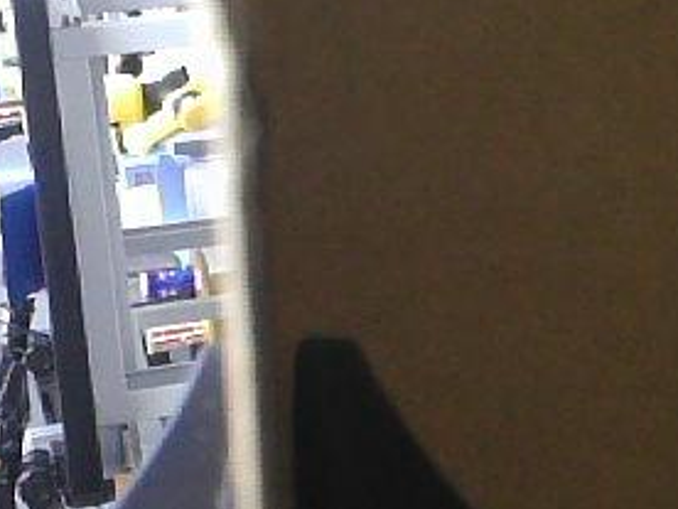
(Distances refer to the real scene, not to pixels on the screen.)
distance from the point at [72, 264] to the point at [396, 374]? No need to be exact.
Approximately 1.6 m.
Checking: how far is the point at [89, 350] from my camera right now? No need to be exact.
Approximately 1.8 m.
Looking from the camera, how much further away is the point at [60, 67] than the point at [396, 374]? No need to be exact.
Approximately 1.5 m.
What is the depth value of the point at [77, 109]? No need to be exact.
Approximately 1.7 m.
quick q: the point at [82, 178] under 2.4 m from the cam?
Yes.
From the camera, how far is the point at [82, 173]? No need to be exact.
Approximately 1.7 m.
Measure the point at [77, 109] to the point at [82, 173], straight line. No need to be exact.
Approximately 0.1 m.
